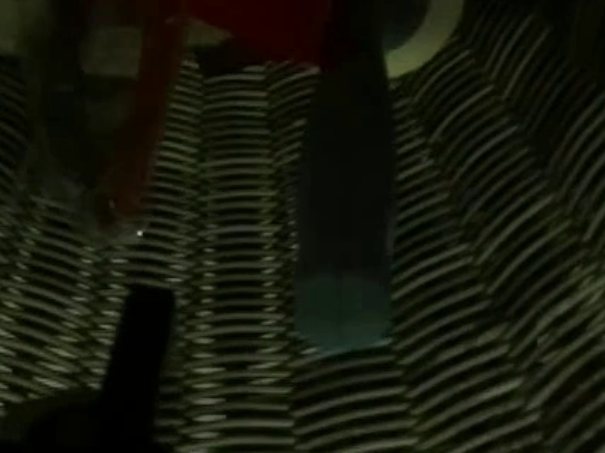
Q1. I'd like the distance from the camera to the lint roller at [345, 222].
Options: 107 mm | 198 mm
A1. 198 mm

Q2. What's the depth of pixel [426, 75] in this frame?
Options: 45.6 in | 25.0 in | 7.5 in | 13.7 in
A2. 13.7 in

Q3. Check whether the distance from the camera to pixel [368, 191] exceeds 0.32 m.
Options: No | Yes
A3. No

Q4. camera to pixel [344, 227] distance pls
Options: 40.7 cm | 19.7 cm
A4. 19.7 cm

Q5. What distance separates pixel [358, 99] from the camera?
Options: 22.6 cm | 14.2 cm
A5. 22.6 cm

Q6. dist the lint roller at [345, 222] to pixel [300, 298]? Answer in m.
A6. 0.017 m

